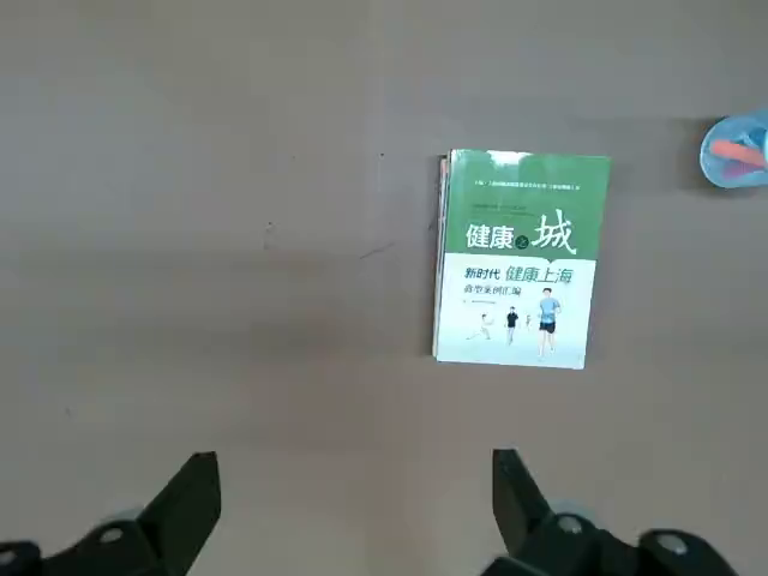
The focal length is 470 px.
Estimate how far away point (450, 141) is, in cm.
53.8
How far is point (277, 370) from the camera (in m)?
0.585
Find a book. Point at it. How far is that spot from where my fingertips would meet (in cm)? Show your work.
Where the fingertips would meet: pixel (360, 452), depth ~ 15.6 cm
Book: pixel (519, 213), depth ~ 51.2 cm
Forward = object depth - fingertip depth = 51.2 - 15.6 = 35.6 cm
Right of the fingertips ~ 15.5 cm
Down from the fingertips ~ -14.0 cm
Distance = sqrt(forward**2 + right**2 + down**2) = sqrt(35.6**2 + 15.5**2 + (-14.0)**2) = 41.3 cm
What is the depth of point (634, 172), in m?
0.545
